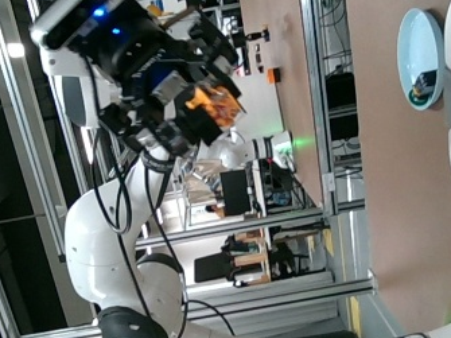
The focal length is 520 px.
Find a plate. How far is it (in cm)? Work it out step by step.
Location: (420, 37)
Edge pixels: (420, 10), (420, 109)
Apparent size = 109 − 10 = 99 px
Actual size ≈ 18.1 cm
Distance = focal length × actual size / apparent size = 520 × 18.1 / 99 = 95.1 cm
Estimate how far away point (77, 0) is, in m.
0.45
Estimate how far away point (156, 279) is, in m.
0.80
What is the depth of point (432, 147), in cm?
101.6
